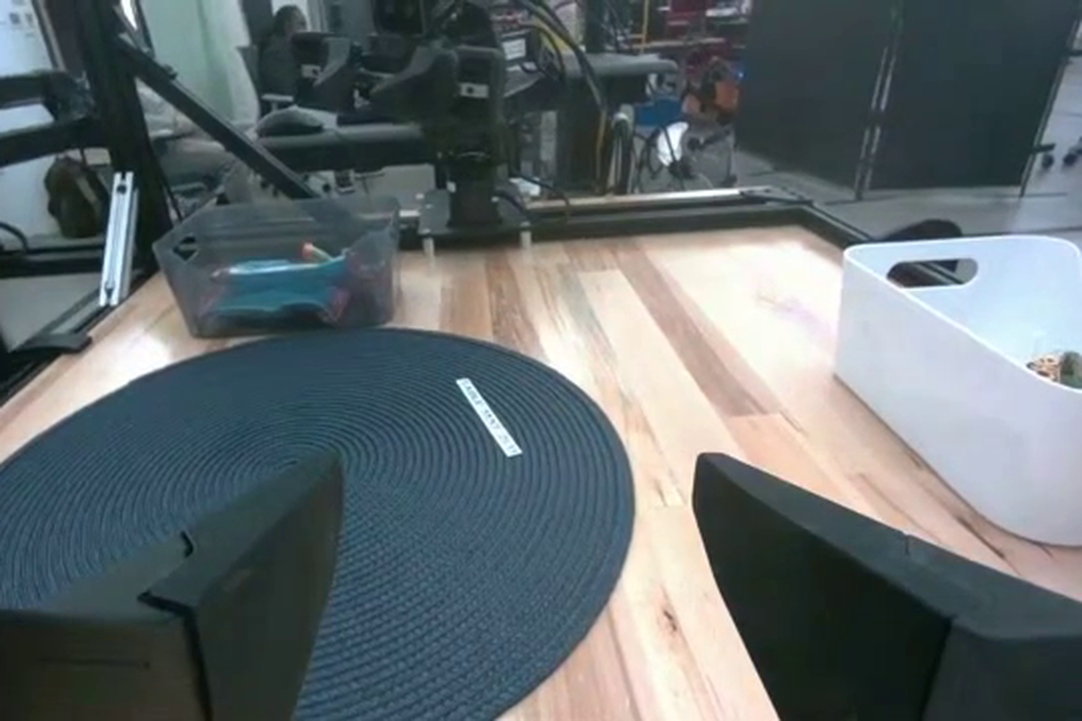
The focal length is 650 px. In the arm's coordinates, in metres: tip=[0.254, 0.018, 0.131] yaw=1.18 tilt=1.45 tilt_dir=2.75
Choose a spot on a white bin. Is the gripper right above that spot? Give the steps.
White bin: pixel (940, 343)
Going straight down, the gripper lands: below the image
Error right in the image ≈ 0.229 m
Error up in the image ≈ 0.203 m
Image right, in the arm's axes = (cos(yaw), sin(yaw)) = (cos(1.18), sin(1.18)) = (0.381, 0.925)
Image up, in the arm's axes = (-sin(yaw), cos(yaw)) = (-0.925, 0.381)
Move = error right · image right + error up · image up = 0.229 · (0.381, 0.925) + 0.203 · (-0.925, 0.381) = (-0.101, 0.289) m
Goal = tip + move = (0.254, 0.018) + (-0.101, 0.289) = (0.153, 0.307) m
Distance to move = √((-0.101)² + 0.289²) = 0.306 m
Lined up (within 0.02 m)? 0.306 ≥ 0.02, so no
